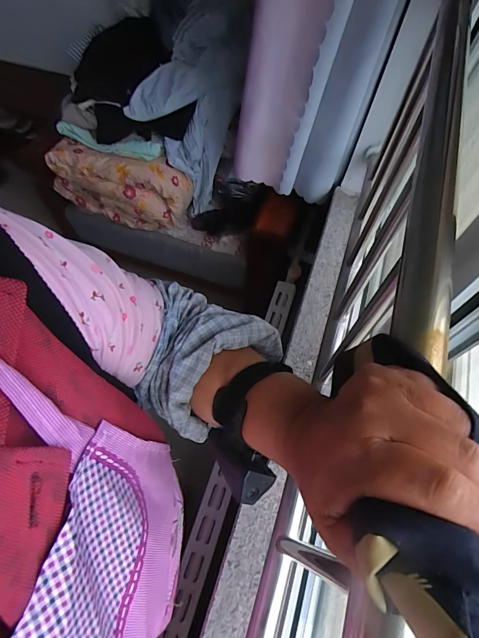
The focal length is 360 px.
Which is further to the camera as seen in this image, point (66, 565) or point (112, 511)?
point (112, 511)

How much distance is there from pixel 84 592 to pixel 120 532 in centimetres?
4.1

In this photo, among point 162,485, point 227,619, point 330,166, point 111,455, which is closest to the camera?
point 111,455

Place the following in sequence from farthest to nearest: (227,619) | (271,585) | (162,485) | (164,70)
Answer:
(164,70)
(227,619)
(271,585)
(162,485)

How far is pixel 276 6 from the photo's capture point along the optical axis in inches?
24.73

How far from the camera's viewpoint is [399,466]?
6.13 inches

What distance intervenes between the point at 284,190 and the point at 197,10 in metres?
0.53

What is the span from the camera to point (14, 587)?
7.35 inches

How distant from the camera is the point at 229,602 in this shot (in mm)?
560

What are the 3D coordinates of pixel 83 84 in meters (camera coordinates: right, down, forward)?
(-0.517, -0.777, 1.195)

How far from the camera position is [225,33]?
99.5 cm

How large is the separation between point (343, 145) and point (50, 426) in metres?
0.90

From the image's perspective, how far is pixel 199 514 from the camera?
2.668ft

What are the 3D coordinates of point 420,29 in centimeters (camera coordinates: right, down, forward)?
(33.2, -53.1, 65.9)

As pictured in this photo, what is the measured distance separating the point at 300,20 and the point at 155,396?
71.3cm

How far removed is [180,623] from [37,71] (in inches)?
76.89

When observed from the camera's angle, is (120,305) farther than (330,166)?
No

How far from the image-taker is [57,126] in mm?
1032

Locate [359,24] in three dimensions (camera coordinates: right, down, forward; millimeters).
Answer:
(222, -544, 665)

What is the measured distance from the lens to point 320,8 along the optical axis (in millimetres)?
637

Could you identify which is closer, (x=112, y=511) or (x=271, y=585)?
(x=112, y=511)

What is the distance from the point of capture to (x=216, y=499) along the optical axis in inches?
32.33

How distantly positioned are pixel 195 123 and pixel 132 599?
107.7cm
